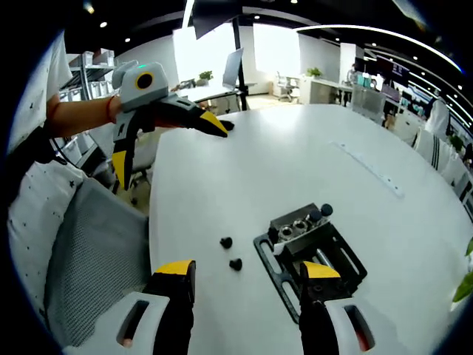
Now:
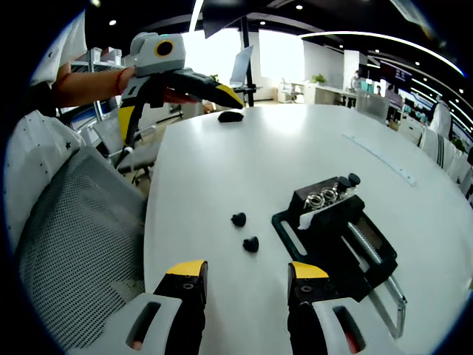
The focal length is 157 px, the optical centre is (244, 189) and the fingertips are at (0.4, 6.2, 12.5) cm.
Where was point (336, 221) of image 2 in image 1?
[306, 248]
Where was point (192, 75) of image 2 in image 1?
[177, 102]
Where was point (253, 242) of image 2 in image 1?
[237, 263]
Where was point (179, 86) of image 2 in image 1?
[166, 114]
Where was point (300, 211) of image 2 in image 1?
[275, 239]
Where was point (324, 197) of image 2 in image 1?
[295, 228]
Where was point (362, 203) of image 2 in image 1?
[333, 231]
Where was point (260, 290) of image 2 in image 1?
[243, 301]
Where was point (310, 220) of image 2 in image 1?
[282, 248]
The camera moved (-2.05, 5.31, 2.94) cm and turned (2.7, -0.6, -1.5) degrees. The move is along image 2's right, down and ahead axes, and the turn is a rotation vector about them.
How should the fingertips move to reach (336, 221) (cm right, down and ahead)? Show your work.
In image 1: (306, 248)
Lens distortion: too large to triangulate
Depth ≈ 14.4 cm
Right of the camera ≈ 9.8 cm
Down from the camera ≈ 3.3 cm
Offset = (right, down, depth) - fingertips = (9.8, 3.3, 14.4) - (0.4, 6.2, 12.5) = (9.4, -2.9, 1.9) cm
If I closed now, would that point be between the fingertips? no
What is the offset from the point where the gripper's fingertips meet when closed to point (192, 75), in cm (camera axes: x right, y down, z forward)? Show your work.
In image 1: (177, 102)
Lens distortion: too large to triangulate
Depth ≈ 17.9 cm
Right of the camera ≈ -7.7 cm
Down from the camera ≈ -17.1 cm
Offset = (right, down, depth) - fingertips = (-7.7, -17.1, 17.9) - (0.4, 6.2, 12.5) = (-8.1, -23.3, 5.4) cm
If I closed now, would that point be between the fingertips? no
